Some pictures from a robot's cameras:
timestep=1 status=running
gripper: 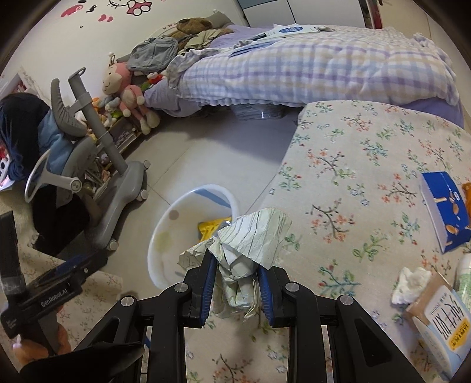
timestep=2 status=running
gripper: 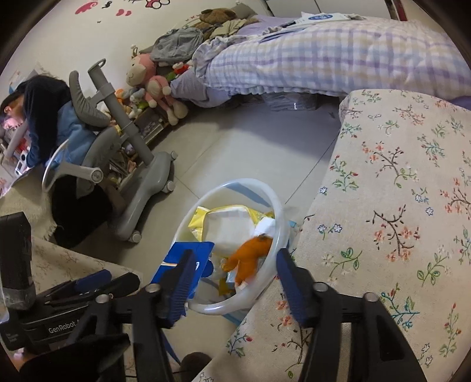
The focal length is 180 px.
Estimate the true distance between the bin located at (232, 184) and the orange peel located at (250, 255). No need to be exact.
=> Looks like 11 cm.
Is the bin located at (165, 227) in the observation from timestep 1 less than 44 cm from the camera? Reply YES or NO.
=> YES.
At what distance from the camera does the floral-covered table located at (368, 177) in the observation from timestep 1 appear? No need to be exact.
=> I'd estimate 19 cm.
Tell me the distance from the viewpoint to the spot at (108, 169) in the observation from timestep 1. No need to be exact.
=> 127 cm.
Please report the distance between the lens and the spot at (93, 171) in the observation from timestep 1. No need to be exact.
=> Somewhere near 115 cm.
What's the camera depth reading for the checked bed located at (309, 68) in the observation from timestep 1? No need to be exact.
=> Looks like 34 cm.
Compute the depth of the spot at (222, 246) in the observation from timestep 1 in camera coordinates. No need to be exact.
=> Its depth is about 11 cm.
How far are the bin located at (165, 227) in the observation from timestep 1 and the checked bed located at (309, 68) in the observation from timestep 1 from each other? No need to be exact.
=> It's about 52 cm.
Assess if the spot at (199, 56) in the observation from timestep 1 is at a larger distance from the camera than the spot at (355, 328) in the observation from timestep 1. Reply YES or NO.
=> YES.
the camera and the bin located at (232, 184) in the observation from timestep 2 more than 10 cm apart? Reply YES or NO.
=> YES.
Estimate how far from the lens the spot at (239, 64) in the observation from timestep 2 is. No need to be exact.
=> Estimated at 53 cm.
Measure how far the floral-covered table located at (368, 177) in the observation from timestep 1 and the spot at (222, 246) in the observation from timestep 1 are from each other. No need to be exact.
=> Estimated: 20 cm.
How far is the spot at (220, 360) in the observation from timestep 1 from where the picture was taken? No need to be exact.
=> Somewhere near 14 cm.
